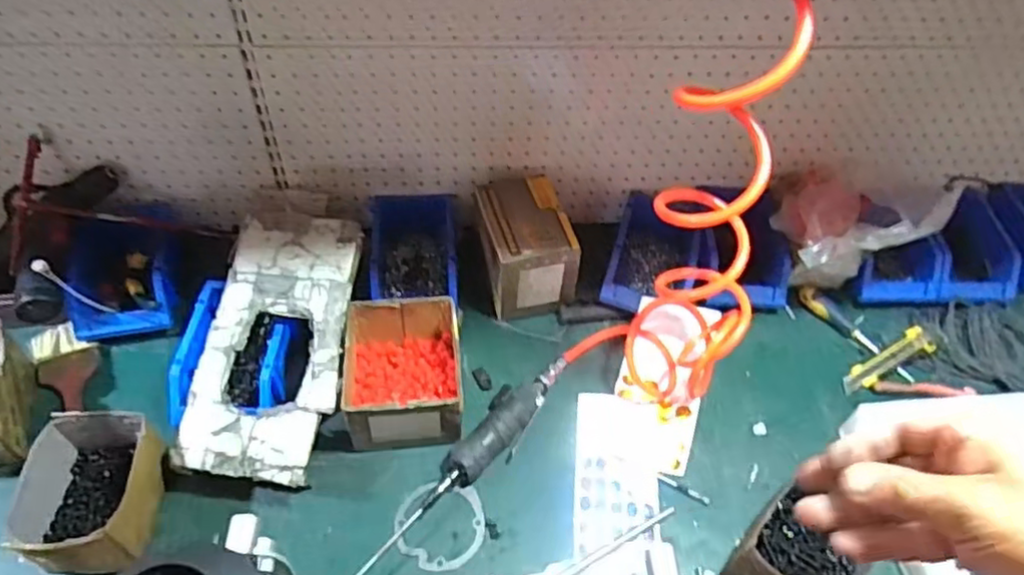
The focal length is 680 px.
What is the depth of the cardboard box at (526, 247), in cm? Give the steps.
Edge pixels: (516, 177), (544, 312)
True size ≈ 19.1 cm
Apparent size = √((544 − 516)² + (312 − 177)²) = 138 px
Depth = focal length × true size ÷ apparent size = 680 × 19.1 ÷ 138 = 94.1 cm
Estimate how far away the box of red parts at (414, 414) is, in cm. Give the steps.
Edge pixels: (398, 299), (398, 448)
True size ≈ 18.2 cm
Apparent size = 448 − 299 = 149 px
Depth = focal length × true size ÷ apparent size = 680 × 18.2 ÷ 149 = 83.1 cm
